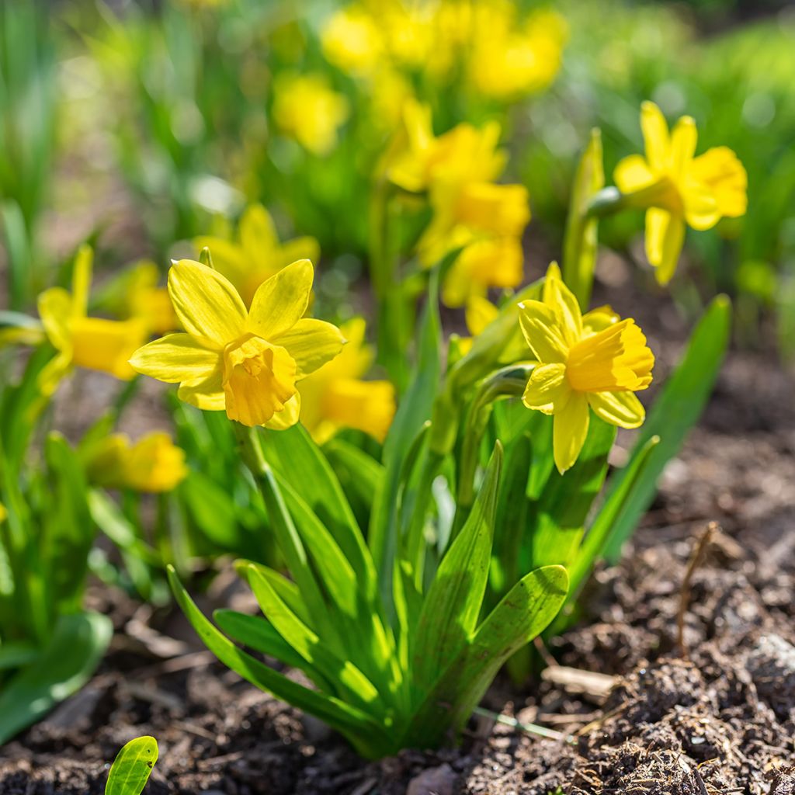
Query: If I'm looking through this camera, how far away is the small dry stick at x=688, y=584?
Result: about 46.9 cm
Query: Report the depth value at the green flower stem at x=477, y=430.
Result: about 43.7 cm
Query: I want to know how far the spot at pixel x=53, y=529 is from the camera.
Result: about 51.5 cm
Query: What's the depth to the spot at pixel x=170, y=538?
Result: about 58.2 cm
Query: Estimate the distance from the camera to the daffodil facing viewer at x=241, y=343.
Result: about 39.6 cm
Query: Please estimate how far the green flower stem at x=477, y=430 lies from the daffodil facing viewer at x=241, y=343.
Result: about 8.4 cm
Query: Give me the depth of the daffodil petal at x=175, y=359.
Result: about 39.3 cm
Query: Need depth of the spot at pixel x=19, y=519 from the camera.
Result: about 50.1 cm
